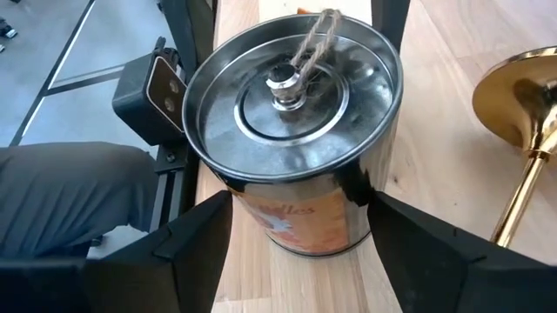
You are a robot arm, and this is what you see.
Need the camera-distance difference: the spot at [546, 139] minus the spot at [179, 299].
a: 14.5 cm
b: 5.5 cm
c: 8.9 cm
Answer:
b
The spot at [309, 151] and the spot at [126, 34]: which one is nearer to the camera?
a: the spot at [126, 34]
b: the spot at [309, 151]
Answer:
b
Please identify which of the spot at [473, 235] and the spot at [37, 213] is nearest the camera.
a: the spot at [473, 235]
b: the spot at [37, 213]
Answer:
a
Now find how far the spot at [37, 213] is from the spot at [300, 147].
a: 63.7 cm
b: 107.8 cm
Answer:
a
distance from camera to the spot at [300, 147]?
a: 8.3 cm
b: 4.8 cm
Answer:
a
